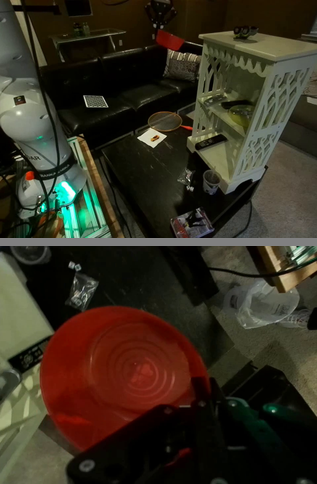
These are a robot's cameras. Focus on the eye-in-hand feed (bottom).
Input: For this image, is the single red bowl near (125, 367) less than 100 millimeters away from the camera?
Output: nope
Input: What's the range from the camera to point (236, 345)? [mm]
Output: approx. 1446 millimeters
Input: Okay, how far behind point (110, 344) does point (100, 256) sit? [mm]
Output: approx. 646 millimeters
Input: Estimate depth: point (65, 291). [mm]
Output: approx. 850 millimeters
